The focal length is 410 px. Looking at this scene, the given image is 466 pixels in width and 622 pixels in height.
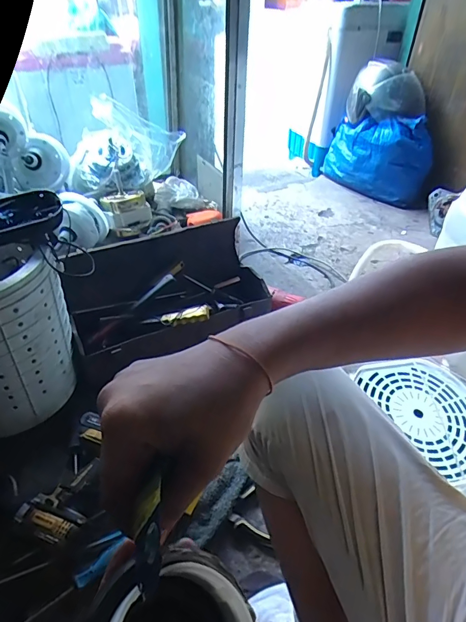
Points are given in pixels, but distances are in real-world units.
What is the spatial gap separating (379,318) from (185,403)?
14.2cm

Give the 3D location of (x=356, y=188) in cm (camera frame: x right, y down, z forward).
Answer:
(50.3, -50.1, 167.5)

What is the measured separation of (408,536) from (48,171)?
104.4 cm

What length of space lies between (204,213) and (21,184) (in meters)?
0.447

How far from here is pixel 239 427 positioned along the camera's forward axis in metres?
0.216

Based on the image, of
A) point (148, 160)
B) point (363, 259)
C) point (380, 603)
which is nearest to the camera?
point (380, 603)

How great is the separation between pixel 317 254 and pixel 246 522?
89.6 centimetres

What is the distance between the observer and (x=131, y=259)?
3.119 feet

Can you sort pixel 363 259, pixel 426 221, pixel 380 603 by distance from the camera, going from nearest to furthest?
pixel 380 603 → pixel 363 259 → pixel 426 221

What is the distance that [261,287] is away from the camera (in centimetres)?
101.3

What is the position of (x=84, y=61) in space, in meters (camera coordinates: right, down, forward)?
(-0.380, -0.637, 1.049)

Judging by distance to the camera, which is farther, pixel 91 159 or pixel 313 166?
pixel 313 166

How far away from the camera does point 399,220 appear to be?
1520 millimetres

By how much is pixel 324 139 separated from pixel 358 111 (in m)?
0.247

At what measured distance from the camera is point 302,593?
48.3 cm

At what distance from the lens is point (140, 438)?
202 millimetres

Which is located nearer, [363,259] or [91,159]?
[91,159]

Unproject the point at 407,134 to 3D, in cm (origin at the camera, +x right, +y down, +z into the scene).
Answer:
(61.0, -61.5, 143.3)

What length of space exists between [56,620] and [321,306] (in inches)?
26.32

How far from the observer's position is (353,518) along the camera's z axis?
40.2 cm

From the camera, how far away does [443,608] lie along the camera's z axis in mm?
361

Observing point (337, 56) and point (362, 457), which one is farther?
point (337, 56)

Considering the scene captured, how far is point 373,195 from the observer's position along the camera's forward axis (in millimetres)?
1611
